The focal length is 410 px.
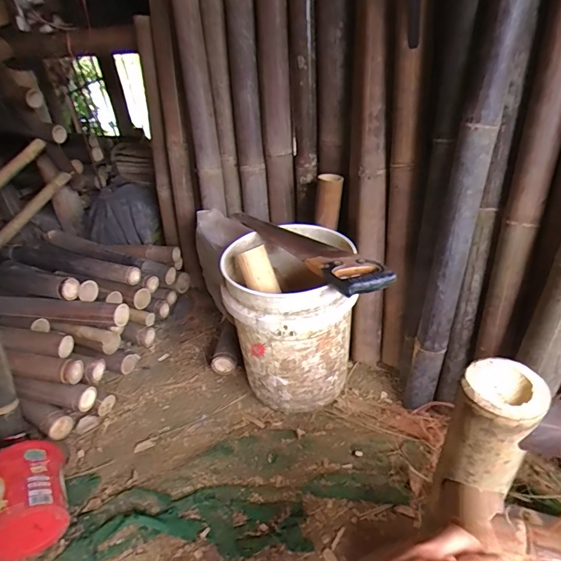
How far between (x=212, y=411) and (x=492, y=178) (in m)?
0.809

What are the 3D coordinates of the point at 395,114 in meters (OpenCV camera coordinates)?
(0.251, -0.364, 0.897)

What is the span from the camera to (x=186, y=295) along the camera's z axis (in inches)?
55.34

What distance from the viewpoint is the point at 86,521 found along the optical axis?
802 mm

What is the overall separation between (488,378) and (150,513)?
68.9cm

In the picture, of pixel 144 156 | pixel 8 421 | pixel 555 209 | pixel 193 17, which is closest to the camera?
pixel 555 209

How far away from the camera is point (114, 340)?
43.55 inches

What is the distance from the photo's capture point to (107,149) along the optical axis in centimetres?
174.1

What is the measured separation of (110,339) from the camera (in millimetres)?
1090

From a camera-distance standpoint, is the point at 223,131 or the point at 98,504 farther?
the point at 223,131

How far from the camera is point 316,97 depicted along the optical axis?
1.085 metres

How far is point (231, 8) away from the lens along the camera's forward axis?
1.103 m

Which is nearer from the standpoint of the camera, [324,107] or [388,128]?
[388,128]

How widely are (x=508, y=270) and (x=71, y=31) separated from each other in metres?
1.376

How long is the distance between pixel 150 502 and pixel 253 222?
680 mm

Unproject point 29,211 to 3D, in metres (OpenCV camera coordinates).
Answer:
(-0.936, -0.257, 1.527)

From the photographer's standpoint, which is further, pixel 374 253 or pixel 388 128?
pixel 374 253

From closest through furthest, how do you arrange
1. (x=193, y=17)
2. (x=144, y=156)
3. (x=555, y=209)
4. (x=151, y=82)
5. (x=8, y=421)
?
1. (x=555, y=209)
2. (x=8, y=421)
3. (x=193, y=17)
4. (x=151, y=82)
5. (x=144, y=156)

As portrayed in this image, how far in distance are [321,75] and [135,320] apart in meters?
0.841

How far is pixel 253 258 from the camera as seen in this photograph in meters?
0.861

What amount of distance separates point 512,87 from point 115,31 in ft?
3.441

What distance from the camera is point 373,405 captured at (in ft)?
3.292

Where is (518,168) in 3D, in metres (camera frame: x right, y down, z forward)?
(0.430, -0.202, 0.740)
